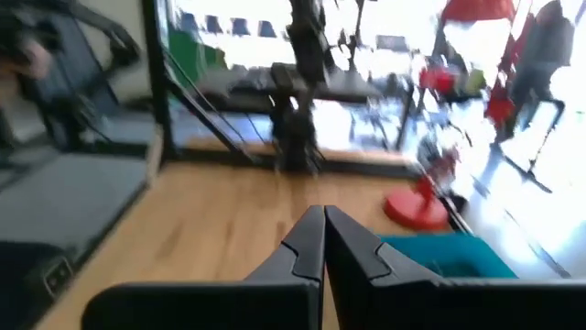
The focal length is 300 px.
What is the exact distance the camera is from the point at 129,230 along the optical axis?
0.575 metres

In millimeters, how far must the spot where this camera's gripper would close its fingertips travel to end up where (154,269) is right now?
494

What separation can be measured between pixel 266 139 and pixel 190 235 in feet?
1.598

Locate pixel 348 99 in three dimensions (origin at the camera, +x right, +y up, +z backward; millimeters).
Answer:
(190, 251, -1132)

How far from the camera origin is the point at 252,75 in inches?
54.98

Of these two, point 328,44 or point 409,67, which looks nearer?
point 328,44

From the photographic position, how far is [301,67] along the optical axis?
1.895ft

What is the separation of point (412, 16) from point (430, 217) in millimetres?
2723

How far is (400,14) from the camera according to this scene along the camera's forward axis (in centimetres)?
277.8

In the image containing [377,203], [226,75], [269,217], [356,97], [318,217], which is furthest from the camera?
[226,75]

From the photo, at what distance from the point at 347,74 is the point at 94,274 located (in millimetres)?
1201

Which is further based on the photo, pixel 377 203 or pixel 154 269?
pixel 377 203

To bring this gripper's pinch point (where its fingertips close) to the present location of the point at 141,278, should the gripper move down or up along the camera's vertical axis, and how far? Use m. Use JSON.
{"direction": "down", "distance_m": 0.167}

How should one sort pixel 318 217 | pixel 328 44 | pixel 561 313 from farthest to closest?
pixel 328 44
pixel 318 217
pixel 561 313

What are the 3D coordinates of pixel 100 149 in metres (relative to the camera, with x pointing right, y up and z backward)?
(-0.553, 0.043, -0.817)

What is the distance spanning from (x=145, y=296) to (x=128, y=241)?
2.008ft

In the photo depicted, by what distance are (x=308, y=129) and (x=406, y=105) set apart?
246.1 centimetres

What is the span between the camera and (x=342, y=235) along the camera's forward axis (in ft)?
0.260

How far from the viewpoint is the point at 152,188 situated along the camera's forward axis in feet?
2.301

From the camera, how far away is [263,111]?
1118 millimetres

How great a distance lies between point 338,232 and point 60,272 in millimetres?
526

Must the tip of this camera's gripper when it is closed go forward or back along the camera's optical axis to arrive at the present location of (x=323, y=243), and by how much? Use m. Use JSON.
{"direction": "back", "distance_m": 0.034}

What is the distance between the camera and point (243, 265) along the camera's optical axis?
1.737ft

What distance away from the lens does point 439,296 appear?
35mm

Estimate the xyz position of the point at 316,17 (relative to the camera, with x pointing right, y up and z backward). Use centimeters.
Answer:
(3.5, 29.6, -59.3)

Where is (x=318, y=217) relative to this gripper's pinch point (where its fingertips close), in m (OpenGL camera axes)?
(-0.005, 0.002, 0.017)

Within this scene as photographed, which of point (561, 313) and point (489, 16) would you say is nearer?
point (561, 313)
